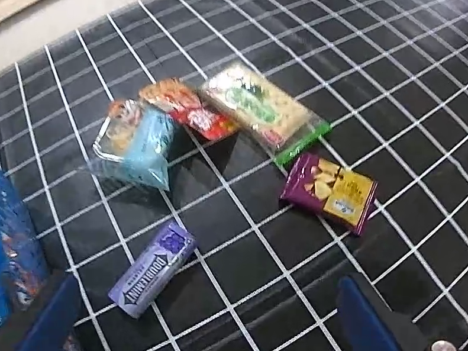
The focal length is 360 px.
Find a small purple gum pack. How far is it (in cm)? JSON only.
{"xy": [151, 277], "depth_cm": 25.1}
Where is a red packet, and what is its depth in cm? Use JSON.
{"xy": [195, 112], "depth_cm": 30.9}
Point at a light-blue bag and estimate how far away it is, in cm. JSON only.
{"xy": [141, 144], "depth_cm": 29.8}
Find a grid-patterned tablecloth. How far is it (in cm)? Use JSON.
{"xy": [377, 61], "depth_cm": 36.1}
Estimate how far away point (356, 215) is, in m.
0.268
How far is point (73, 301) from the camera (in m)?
0.101
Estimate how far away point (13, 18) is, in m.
1.324
